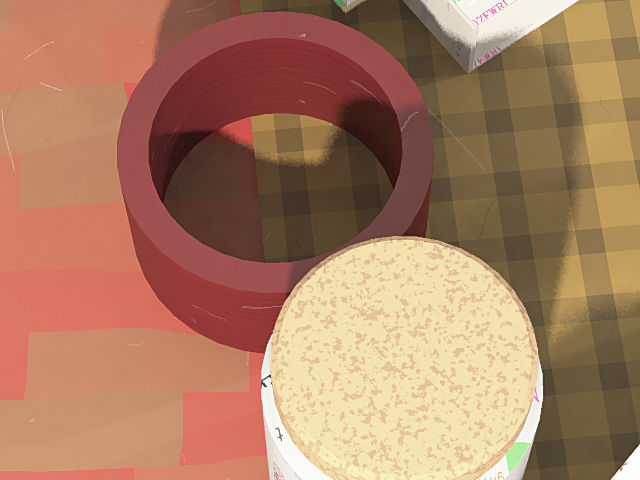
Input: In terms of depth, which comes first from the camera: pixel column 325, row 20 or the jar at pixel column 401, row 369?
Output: the jar at pixel column 401, row 369
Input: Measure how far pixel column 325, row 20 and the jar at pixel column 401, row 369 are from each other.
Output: about 14.9 cm
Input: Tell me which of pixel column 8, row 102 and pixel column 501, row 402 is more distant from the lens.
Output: pixel column 8, row 102
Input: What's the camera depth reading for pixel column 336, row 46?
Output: about 58.8 cm
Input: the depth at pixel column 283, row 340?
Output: about 48.7 cm
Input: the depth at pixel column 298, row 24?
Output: about 59.2 cm
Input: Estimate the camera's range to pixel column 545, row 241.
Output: about 61.3 cm
